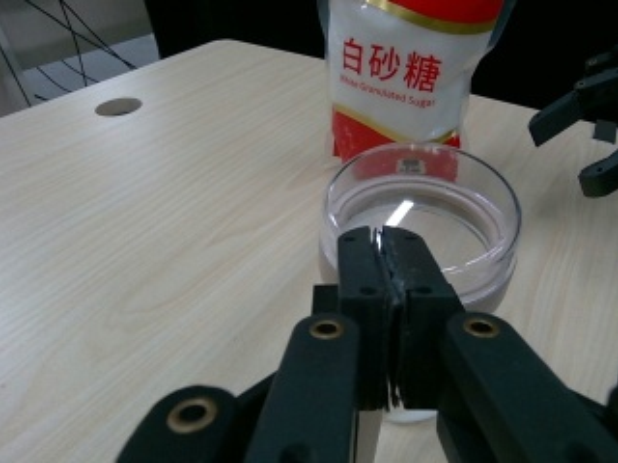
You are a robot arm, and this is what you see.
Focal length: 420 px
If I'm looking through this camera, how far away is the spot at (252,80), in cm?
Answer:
54.7 cm
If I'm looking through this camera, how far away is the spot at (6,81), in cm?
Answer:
120.2 cm
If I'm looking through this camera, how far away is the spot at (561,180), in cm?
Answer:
34.8 cm
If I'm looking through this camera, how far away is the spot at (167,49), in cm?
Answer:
125.0 cm
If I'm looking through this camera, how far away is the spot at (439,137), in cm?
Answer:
28.4 cm
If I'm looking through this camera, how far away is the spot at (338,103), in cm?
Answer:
31.7 cm
